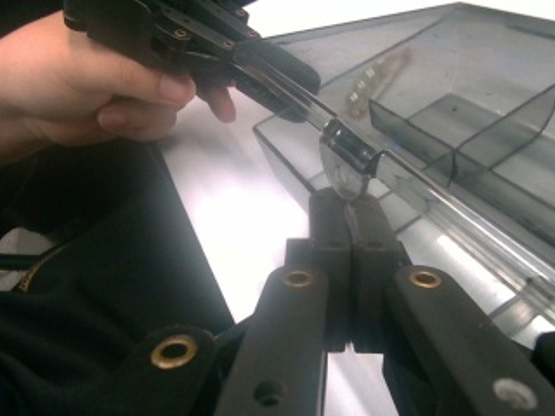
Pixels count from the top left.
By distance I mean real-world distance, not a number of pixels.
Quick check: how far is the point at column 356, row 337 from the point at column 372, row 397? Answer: 57 mm
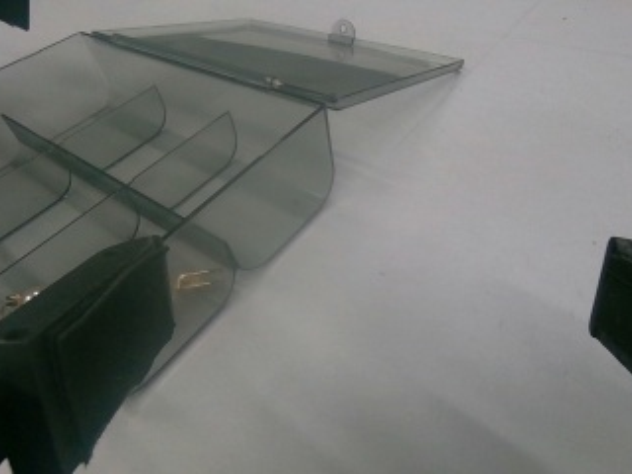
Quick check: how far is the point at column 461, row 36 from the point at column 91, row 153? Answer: 237 mm
